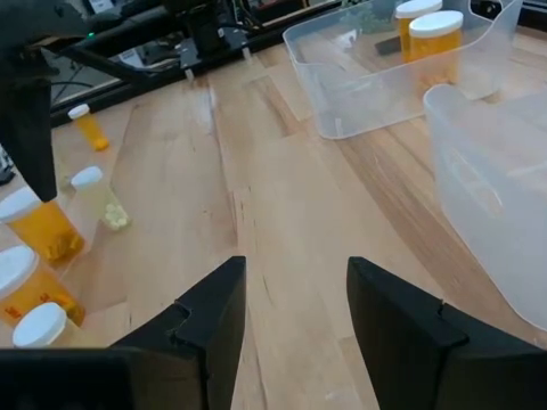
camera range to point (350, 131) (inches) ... 14.1
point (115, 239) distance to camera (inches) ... 13.5
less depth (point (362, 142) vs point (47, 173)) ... point (47, 173)
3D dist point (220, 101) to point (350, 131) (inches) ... 9.7
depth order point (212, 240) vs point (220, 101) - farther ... point (220, 101)
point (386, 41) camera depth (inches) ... 19.8
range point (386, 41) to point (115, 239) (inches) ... 16.8
